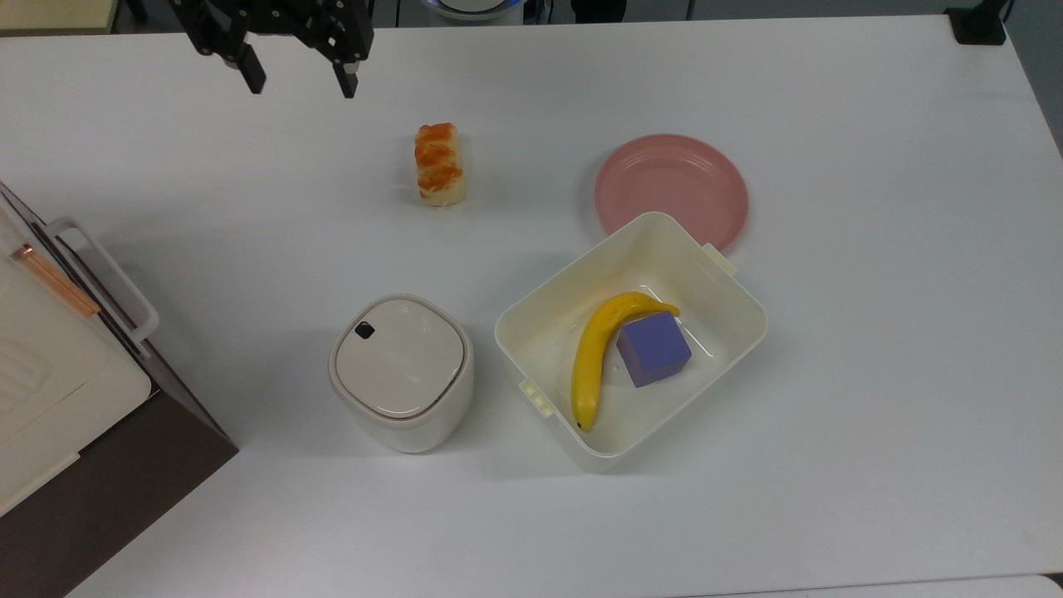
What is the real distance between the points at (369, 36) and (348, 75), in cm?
3.9
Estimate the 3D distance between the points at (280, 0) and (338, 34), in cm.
5.6
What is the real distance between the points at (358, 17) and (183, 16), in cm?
13.3
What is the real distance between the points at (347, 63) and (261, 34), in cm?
6.6
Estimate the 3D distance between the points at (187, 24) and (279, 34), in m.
0.070
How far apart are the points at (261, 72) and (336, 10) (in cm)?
12.9
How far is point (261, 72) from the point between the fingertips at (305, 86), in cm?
3.9
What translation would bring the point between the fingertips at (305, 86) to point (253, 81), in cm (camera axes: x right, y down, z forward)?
-3.9, -0.1, -1.2
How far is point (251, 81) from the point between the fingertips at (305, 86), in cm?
4.3
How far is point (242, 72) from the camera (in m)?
0.606
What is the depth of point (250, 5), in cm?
54.2
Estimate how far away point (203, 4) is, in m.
0.555
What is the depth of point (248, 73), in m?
0.608
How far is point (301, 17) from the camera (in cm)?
54.7
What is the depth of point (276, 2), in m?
0.538
